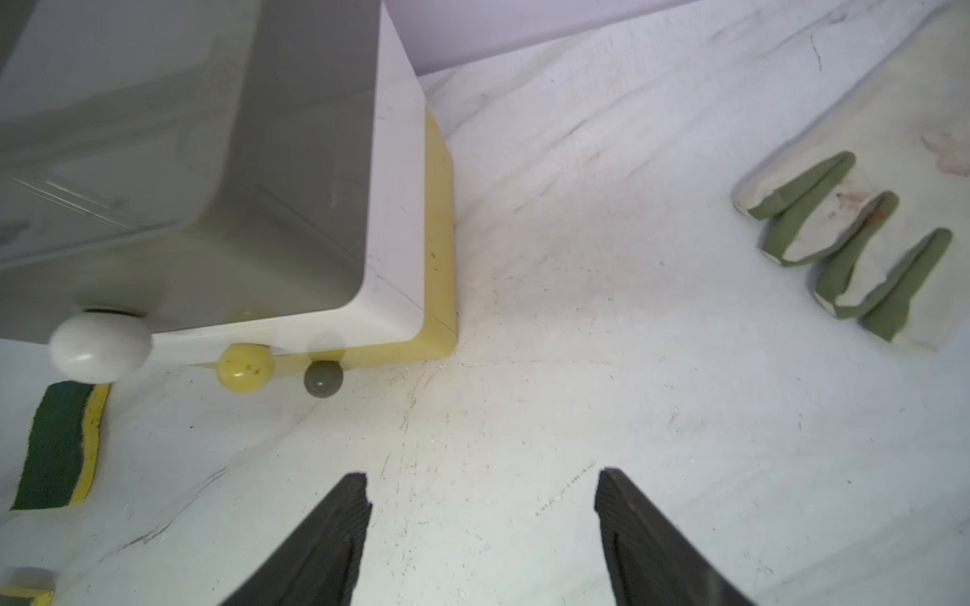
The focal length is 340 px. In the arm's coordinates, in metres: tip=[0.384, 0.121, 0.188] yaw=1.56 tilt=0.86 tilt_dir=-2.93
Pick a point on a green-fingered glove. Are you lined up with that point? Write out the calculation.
Green-fingered glove: pixel (864, 192)
Where the gripper would land if lowered straight down: (538, 457)
Offset right in the picture ~ 0.242 m
Offset up in the picture ~ 0.166 m
Picture right, in the arm's axes = (cos(yaw), sin(yaw)) = (cos(1.56), sin(1.56)) = (0.011, 1.000)
Picture up, in the arm's axes = (-sin(yaw), cos(yaw)) = (-1.000, 0.011)
Move = offset right * picture right + offset up * picture up = 0.242 * (0.011, 1.000) + 0.166 * (-1.000, 0.011) = (-0.163, 0.244) m
Goal = tip + move = (0.384, 0.121) + (-0.163, 0.244) = (0.221, 0.365) m
Length of the move = sqrt((-0.163)**2 + 0.244**2) = 0.293 m
Lined up (within 0.02 m)? 0.293 >= 0.02, so no
